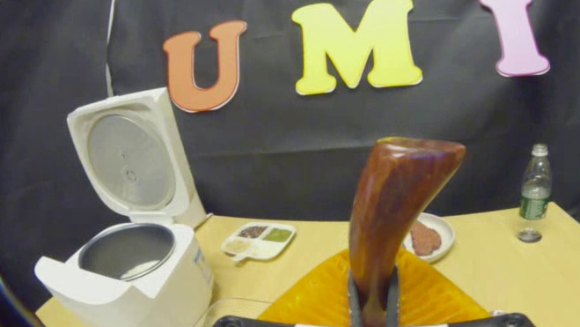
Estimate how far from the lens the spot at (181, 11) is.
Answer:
30.5 in.
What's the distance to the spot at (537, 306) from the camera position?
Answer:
9.8 in.
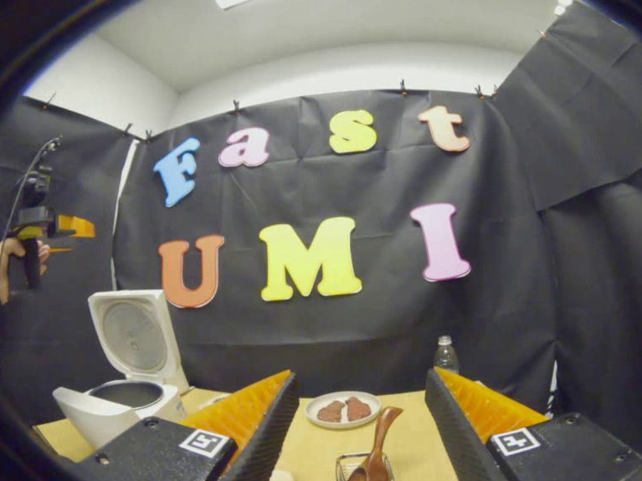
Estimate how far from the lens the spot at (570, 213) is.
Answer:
23.2 in.
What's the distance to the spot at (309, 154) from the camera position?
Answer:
39.8 in.
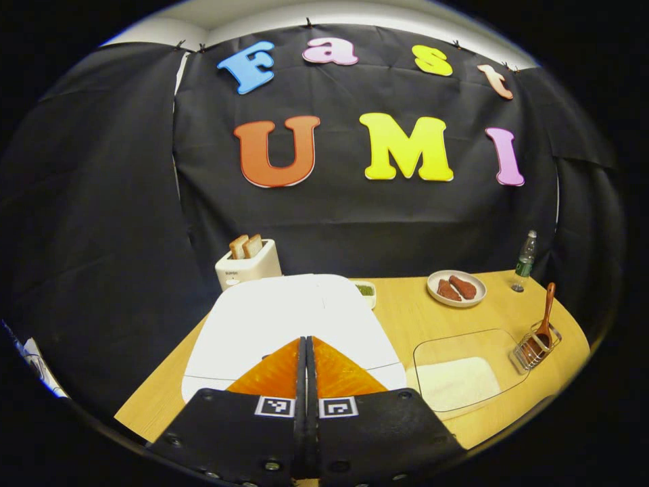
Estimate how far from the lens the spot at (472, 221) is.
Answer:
27.4 in.
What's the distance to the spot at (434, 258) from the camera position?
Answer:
30.0 in.
